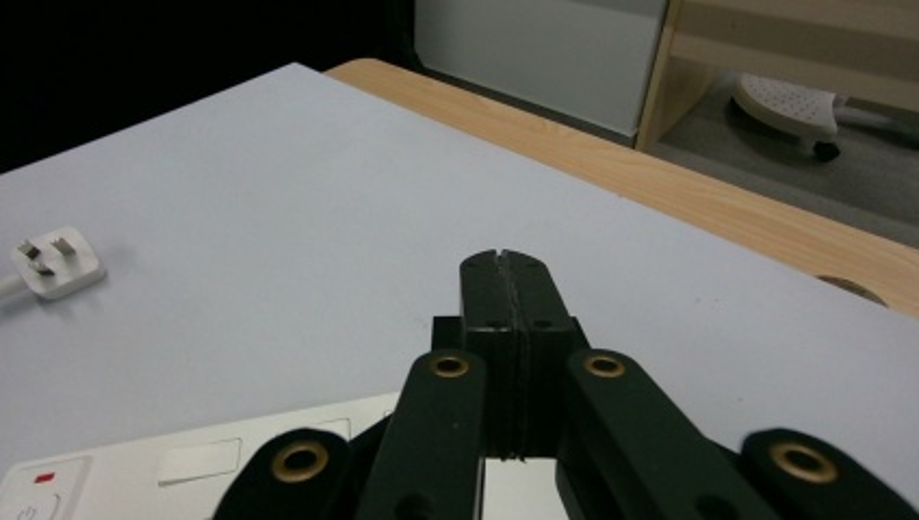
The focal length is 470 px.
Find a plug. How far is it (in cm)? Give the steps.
Position in the image: (55, 261)
Edge pixels: (42, 235), (68, 293)
Span in pixels = √((68 − 42)² + (293 − 235)²) = 64 px
Real span ≈ 3.7 cm
Depth = focal length × real span ÷ span in pixels = 470 × 3.7 ÷ 64 = 27.2 cm
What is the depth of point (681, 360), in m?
0.238
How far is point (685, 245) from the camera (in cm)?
29.8
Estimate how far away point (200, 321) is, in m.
0.268
